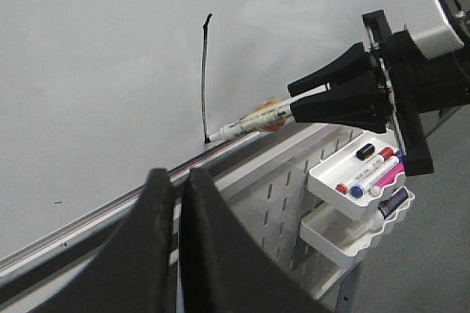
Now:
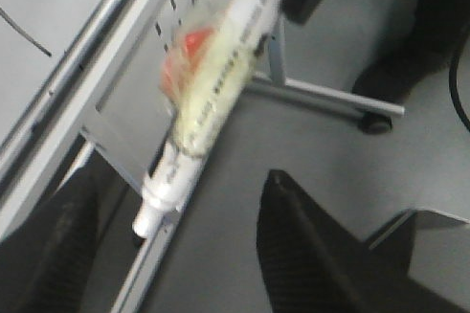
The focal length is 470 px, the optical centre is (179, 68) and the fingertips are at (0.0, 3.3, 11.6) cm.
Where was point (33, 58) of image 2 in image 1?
[197, 132]
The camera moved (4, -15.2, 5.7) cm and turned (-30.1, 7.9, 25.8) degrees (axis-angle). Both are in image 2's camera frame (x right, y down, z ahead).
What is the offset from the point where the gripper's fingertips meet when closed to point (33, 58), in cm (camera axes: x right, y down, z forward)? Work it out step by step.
Same point in image 1: (197, 132)
Lens distortion: small
Corrected for the turn = (197, 132) rotated by (30.1, -7.9, -25.8) degrees = (101, -117)
Shift in y = -117 - 58 = -175 px
Pixels from centre = -117 - 68 = -185 px
Depth = (focal length · move down - pixels from centre · move ahead) / shift = (470 · (-15.2) - (-185) · 5.7) / (-175) = (-7144 - (-1054.5)) / (-175) = -6089.5 / (-175) = 34.8 cm
Right of the camera = (x - centre x) · depth / focal length = (33 - 179) · 34.8 / 470 = -10.8 cm
Down from the camera = (y - centre y) · depth / focal length = (58 - 68) · 34.8 / 470 = -0.7 cm
Offset = (right, down, depth) - fingertips = (-10.8, -0.7, 34.8) - (0.0, 3.3, 11.6) = (-10.8, -4.0, 23.2) cm
Would the fingertips close on that exact spot? no
